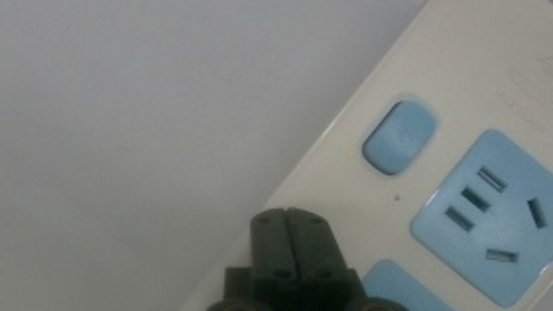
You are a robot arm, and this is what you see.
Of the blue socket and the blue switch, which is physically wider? the blue socket
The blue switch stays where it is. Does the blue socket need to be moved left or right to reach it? left
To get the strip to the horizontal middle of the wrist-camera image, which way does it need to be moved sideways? left
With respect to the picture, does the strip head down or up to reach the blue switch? down
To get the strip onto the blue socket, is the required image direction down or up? down
